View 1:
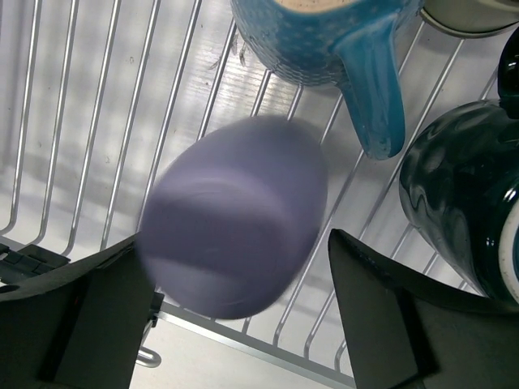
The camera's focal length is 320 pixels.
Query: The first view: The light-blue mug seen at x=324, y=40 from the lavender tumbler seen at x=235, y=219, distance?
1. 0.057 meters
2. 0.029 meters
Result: 1.
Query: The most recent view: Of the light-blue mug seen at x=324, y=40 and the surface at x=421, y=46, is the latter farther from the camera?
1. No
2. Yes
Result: 2.
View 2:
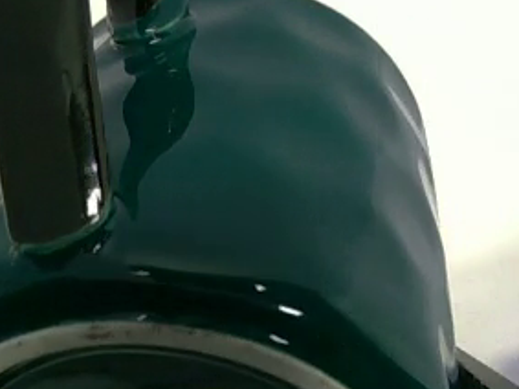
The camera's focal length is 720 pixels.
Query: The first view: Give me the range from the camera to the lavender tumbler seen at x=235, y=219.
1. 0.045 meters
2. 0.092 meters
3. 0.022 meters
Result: 2.
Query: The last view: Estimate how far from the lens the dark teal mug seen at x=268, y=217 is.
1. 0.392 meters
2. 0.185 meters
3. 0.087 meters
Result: 3.
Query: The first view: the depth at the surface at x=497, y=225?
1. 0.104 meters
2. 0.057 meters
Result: 1.
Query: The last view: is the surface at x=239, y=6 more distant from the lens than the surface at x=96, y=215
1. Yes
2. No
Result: 1.
